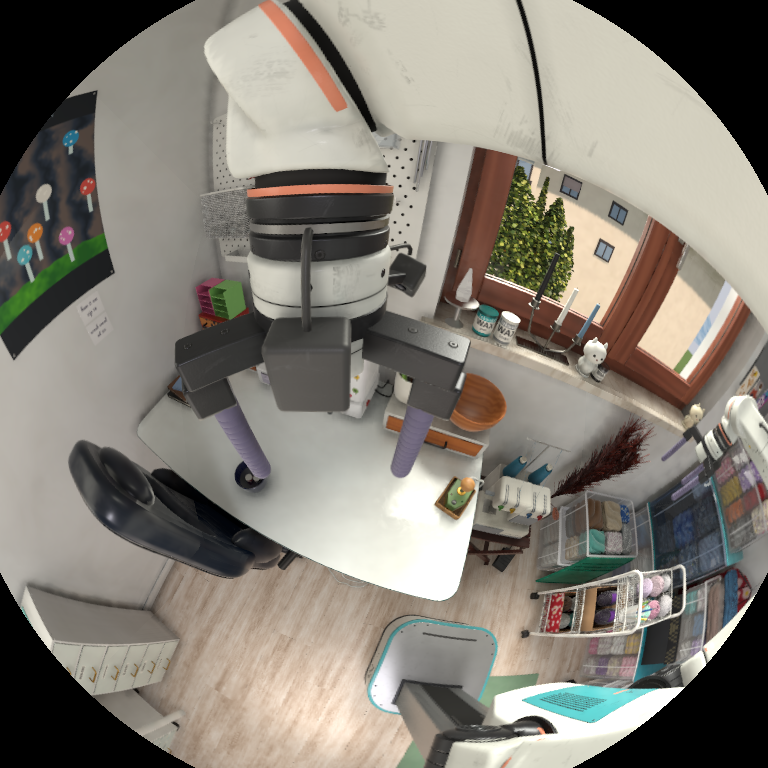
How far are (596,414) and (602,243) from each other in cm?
989.5

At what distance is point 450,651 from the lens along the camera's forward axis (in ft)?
2.014

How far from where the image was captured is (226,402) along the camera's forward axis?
0.119 meters

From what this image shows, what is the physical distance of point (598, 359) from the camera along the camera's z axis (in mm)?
591

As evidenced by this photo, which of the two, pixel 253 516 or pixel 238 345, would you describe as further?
pixel 253 516

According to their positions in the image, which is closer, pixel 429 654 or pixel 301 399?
pixel 301 399

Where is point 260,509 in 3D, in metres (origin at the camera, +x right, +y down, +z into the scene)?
(-0.323, 0.328, 0.565)

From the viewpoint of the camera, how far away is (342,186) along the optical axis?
0.066 metres

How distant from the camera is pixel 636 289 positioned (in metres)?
0.491

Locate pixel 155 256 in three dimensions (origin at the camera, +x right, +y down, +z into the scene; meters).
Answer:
(-0.758, -0.423, 0.539)

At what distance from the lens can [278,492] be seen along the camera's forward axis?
23.96 inches

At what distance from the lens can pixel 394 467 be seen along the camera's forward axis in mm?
192

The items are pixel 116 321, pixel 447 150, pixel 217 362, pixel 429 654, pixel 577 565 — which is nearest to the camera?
pixel 217 362

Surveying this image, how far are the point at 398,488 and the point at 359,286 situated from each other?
65.7cm

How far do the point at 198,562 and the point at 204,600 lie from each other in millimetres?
1055

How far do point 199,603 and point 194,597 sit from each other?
1.70 inches

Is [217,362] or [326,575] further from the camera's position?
[326,575]

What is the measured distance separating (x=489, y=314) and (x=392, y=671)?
1.339 m

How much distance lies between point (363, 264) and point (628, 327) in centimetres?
96.6

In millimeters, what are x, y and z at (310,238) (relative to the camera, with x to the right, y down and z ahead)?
(-24, -48, 73)

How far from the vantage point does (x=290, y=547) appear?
512 millimetres

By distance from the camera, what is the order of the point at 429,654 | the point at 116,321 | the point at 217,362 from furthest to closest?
the point at 429,654, the point at 116,321, the point at 217,362

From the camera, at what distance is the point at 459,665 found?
1.837 ft
